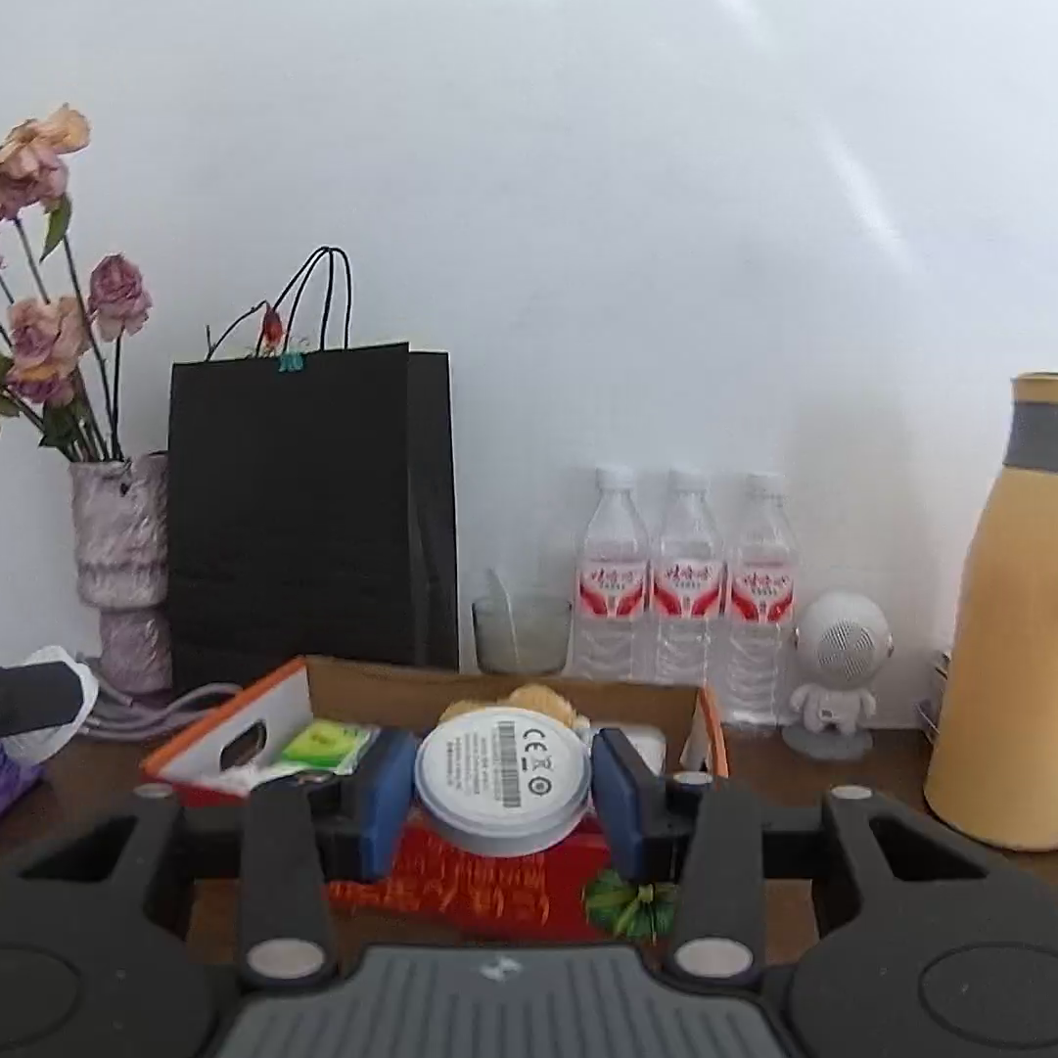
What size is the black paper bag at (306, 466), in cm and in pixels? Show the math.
True span ≈ 24.7 cm
Endpoints: (301, 355), (315, 653)
Span in pixels = sqrt((315 - 301)^2 + (653 - 355)^2) = 298 px
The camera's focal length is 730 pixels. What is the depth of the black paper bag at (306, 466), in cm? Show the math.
Distance from the camera = focal length * true span / span in pixels = 730 * 24.7 / 298 = 60.5 cm
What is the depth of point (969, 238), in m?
0.497
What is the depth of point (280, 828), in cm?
8.0
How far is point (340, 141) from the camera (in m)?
0.614
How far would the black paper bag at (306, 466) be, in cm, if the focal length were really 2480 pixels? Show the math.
Distance from the camera = focal length * true span / span in pixels = 2480 * 24.7 / 298 = 205.6 cm
